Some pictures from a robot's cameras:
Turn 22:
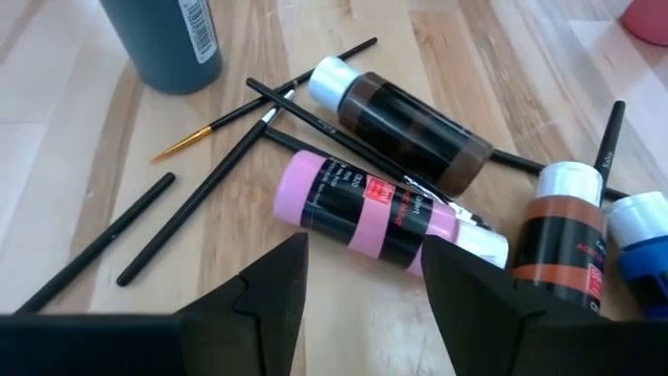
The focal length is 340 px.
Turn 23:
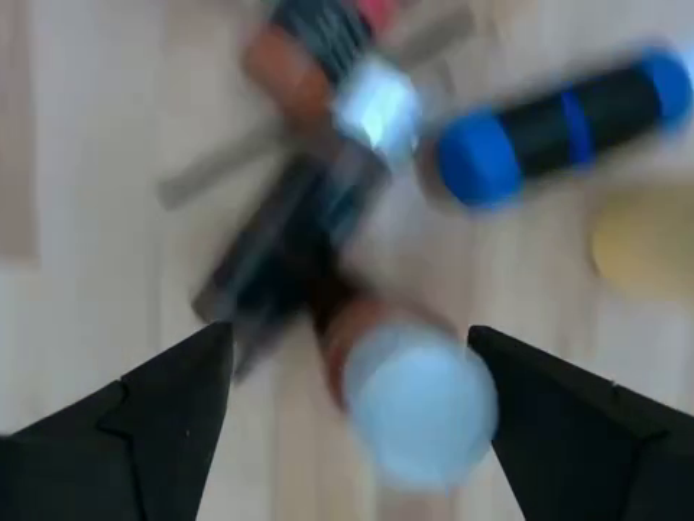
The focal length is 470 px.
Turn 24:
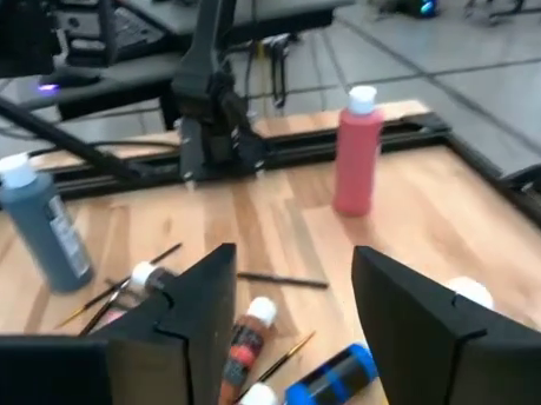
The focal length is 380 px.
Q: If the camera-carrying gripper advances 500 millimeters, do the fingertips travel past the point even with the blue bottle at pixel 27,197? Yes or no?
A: yes
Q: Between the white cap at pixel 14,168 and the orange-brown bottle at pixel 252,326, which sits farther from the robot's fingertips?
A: white cap
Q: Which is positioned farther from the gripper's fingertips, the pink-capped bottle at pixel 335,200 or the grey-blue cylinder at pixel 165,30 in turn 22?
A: grey-blue cylinder
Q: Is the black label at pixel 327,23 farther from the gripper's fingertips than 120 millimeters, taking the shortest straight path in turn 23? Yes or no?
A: no
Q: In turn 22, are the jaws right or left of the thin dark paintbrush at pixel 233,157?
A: right
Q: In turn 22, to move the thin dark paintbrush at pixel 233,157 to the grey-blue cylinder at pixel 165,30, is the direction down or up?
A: up
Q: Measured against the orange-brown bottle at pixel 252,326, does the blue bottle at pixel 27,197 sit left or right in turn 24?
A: left
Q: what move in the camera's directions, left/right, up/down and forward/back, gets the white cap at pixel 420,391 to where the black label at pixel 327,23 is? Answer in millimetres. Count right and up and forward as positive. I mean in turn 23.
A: [-13, 92, 57]
